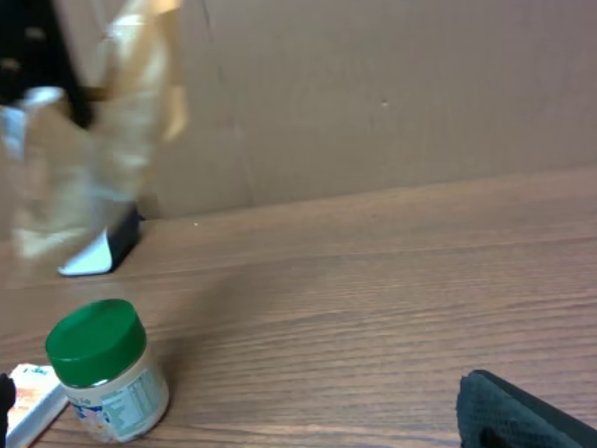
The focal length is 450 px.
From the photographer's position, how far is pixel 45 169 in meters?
0.235

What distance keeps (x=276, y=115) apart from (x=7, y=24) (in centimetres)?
40.9

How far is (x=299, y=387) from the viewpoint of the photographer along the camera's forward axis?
1.105 ft

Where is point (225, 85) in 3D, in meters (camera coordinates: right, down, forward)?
(-0.096, -0.180, 0.584)

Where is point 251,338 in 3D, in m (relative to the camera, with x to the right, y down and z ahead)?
(-0.042, 0.101, 0.395)

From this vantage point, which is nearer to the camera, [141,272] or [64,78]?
[64,78]

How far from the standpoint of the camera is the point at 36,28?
0.220 meters

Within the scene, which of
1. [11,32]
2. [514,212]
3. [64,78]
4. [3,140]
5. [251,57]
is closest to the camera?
[11,32]

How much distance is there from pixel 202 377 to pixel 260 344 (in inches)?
2.20

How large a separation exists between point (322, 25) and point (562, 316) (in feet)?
1.283

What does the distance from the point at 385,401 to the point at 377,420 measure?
1.8 cm

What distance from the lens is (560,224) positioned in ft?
1.566

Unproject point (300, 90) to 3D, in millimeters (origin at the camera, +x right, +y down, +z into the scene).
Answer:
(1, -170, 579)

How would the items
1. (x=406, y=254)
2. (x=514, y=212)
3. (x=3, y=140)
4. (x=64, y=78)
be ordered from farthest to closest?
(x=3, y=140), (x=514, y=212), (x=406, y=254), (x=64, y=78)

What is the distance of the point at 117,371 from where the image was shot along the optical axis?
11.26 inches

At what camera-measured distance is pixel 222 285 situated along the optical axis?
0.482 meters

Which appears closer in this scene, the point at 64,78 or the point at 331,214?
the point at 64,78

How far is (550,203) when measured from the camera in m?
0.520

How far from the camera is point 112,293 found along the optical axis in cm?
50.2

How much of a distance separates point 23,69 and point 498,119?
524 mm

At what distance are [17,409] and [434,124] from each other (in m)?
0.535

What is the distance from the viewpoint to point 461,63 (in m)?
0.551

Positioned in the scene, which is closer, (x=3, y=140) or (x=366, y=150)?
(x=366, y=150)
